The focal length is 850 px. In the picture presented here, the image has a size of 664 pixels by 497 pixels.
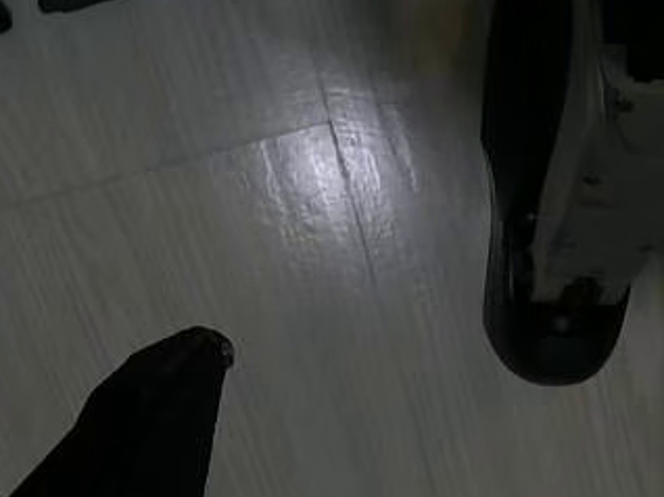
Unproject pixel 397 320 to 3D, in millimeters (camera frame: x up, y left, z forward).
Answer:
(-39, -36, 454)

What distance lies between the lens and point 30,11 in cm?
41.0

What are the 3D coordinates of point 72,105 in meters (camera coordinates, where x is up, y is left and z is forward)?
(0.069, 0.124, 0.430)

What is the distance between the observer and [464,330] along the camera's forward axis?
0.452 meters

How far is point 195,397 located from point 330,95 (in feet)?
1.092

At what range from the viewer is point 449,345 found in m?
0.455

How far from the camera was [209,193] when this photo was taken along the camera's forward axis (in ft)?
1.439

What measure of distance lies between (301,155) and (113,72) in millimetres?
97

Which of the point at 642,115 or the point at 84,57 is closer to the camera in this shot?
the point at 642,115

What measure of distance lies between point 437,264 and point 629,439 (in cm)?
14.6

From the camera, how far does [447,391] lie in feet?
1.516

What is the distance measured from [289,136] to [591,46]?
269 millimetres

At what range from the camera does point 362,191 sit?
0.432 m

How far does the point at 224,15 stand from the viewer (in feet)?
1.337

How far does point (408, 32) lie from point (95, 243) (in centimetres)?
19.3

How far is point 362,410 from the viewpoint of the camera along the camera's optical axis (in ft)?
1.548

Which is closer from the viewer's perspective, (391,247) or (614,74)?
(614,74)

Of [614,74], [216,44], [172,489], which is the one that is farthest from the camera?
[216,44]

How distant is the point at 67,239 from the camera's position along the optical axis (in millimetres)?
454

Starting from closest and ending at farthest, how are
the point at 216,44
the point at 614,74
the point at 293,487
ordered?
the point at 614,74 < the point at 216,44 < the point at 293,487

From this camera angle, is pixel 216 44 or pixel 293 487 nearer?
pixel 216 44

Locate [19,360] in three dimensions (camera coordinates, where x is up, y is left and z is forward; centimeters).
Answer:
(-6.1, 16.7, 47.9)

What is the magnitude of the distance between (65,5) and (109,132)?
0.210ft
